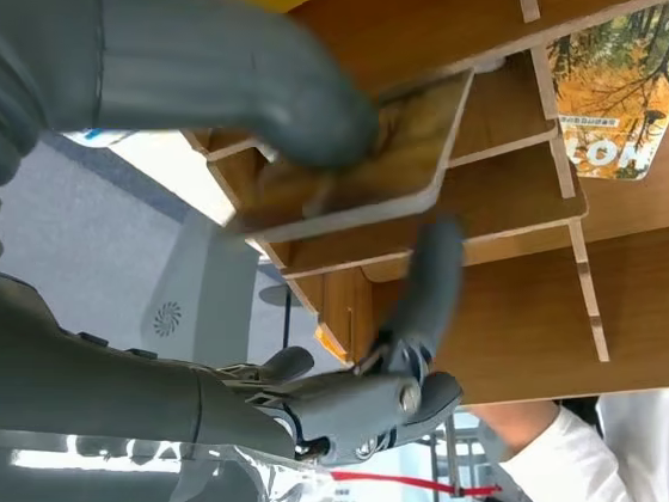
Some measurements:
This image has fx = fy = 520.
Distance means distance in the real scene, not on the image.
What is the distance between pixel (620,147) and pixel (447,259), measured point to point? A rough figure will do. ~3 in
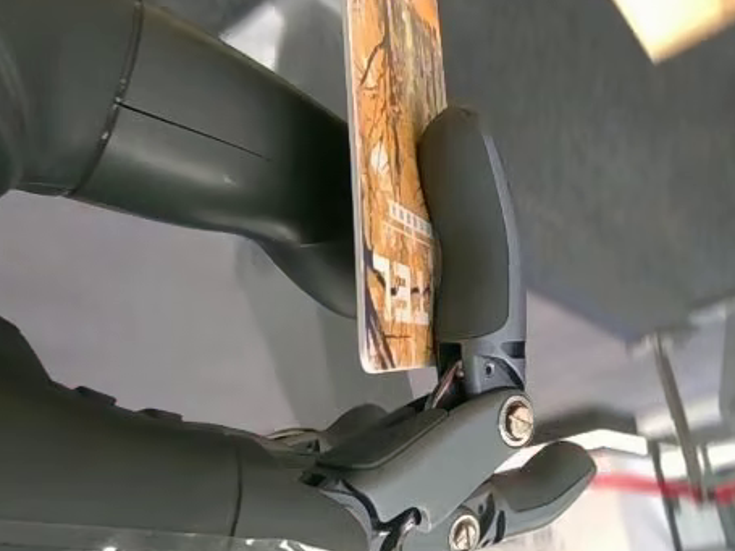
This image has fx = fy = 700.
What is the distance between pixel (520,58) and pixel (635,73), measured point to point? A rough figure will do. ~11 in
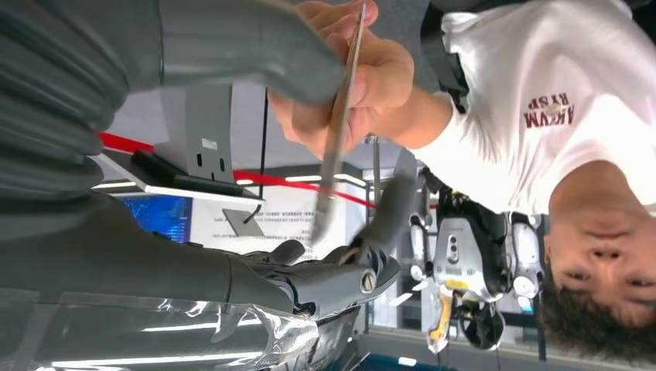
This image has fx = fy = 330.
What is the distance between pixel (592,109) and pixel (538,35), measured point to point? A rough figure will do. ~7 in
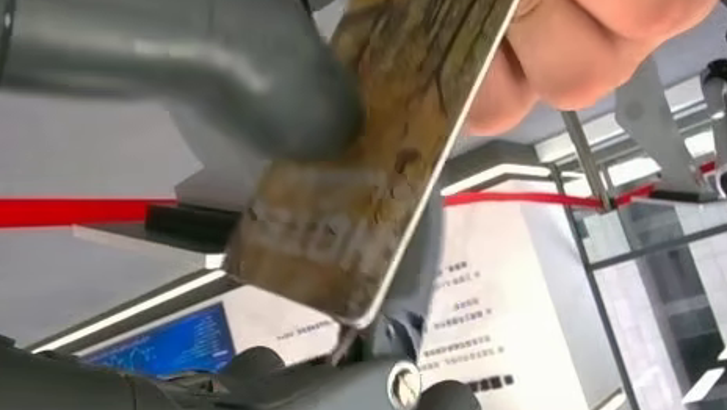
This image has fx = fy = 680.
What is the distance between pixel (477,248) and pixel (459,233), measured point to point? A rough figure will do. ~7 in
